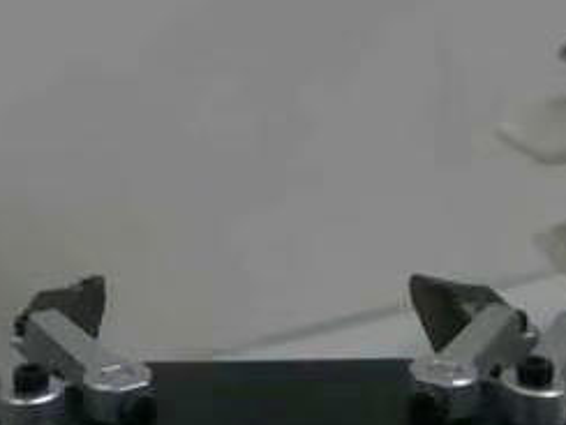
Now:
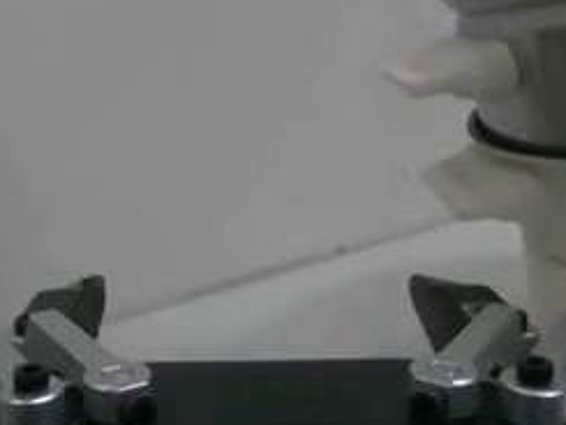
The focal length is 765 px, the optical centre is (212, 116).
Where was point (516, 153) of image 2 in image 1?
out of view
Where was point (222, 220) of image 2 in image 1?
[303, 266]
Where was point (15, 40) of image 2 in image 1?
[100, 77]
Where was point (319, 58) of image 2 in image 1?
[408, 104]
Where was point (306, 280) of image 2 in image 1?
[389, 333]
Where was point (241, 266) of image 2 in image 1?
[320, 314]
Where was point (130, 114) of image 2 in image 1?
[212, 154]
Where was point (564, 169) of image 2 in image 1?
out of view
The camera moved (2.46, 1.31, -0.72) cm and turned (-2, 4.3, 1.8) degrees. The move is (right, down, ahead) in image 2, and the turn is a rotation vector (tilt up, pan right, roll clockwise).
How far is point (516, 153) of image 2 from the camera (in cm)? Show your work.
Match in image 1: out of view, so can't triangulate
Estimated depth ≈ 33.3 cm
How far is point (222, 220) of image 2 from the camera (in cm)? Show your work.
Match in image 1: (303, 266)
Lens distortion: small
With the camera's turn undone = (303, 266) rotated by (2, -4.3, -1.8) degrees = (249, 236)
Disparity in x = 249 - 222 = 27 px
Pixels from centre = 249 - 212 = 37 px
Depth = (focal length · move right - pixels from centre · move ahead) / disparity = (765 · 2.46 - 37 · (-0.72)) / 27 = (1881.9 - (-26.64)) / 27 = 1908.54 / 27 = 70.7 cm
